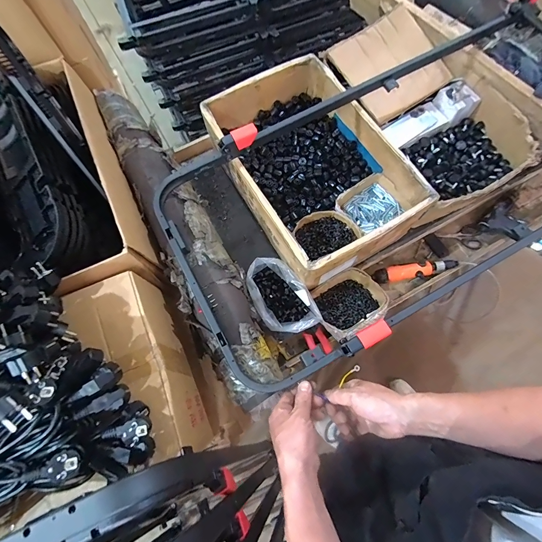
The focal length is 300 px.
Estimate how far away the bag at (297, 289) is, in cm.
71.6
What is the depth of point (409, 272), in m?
0.788
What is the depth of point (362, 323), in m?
0.700
